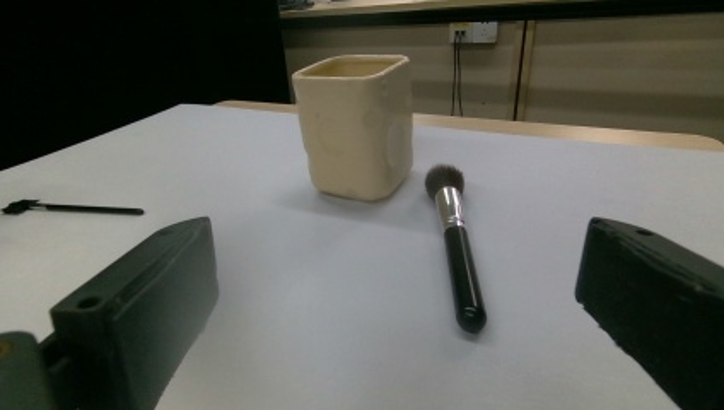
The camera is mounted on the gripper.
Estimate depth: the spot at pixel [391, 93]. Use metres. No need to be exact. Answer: 0.29
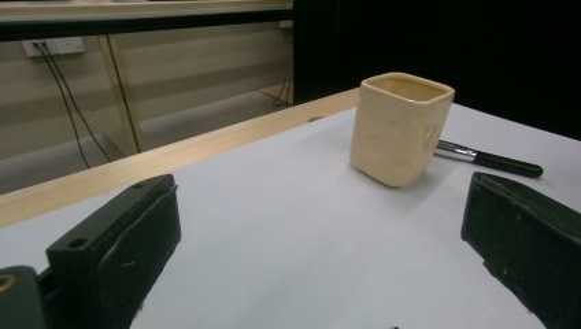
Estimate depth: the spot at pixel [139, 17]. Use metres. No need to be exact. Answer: 0.87
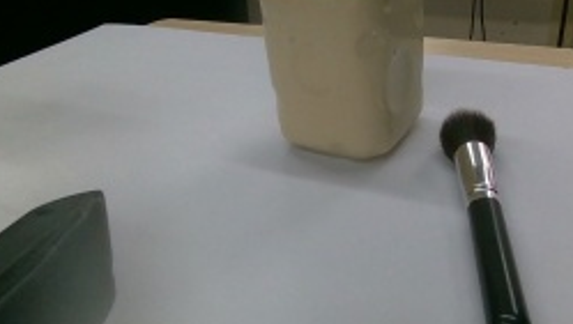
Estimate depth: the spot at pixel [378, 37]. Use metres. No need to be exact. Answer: 0.27
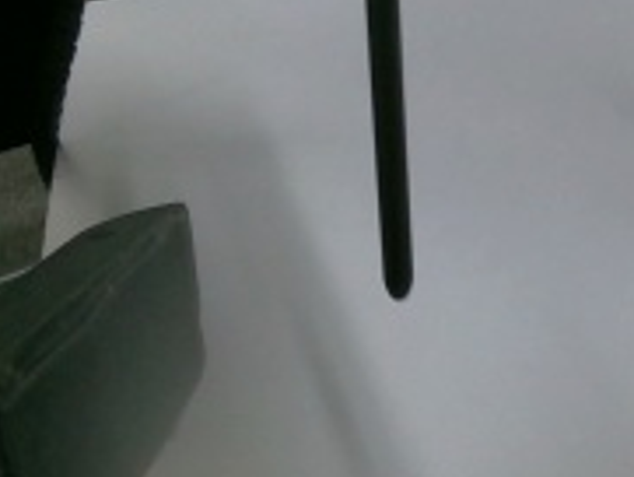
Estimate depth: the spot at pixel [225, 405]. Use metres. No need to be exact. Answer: 0.24
